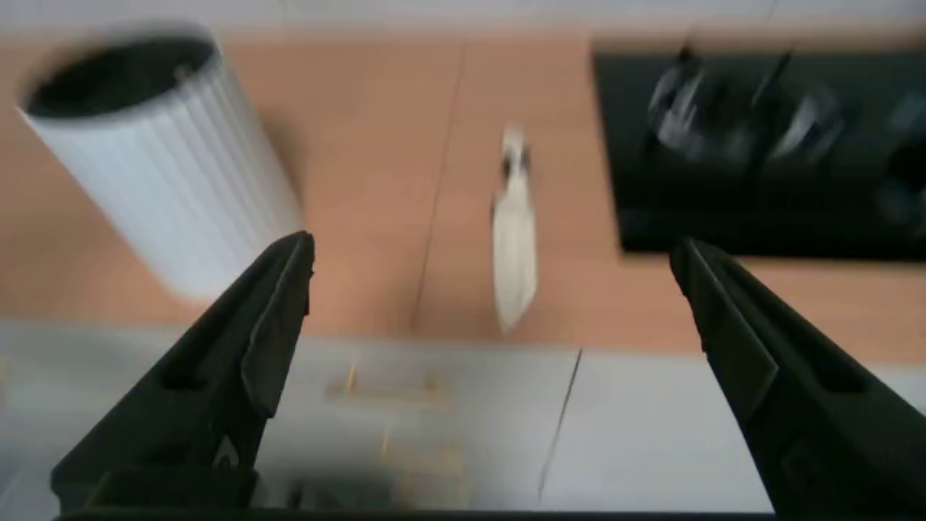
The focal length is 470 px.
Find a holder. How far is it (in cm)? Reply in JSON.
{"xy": [159, 159], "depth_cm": 33.0}
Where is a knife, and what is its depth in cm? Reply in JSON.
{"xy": [510, 230], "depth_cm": 47.6}
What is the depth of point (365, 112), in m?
0.637
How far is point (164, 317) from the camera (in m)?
0.448
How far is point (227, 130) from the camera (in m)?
0.368
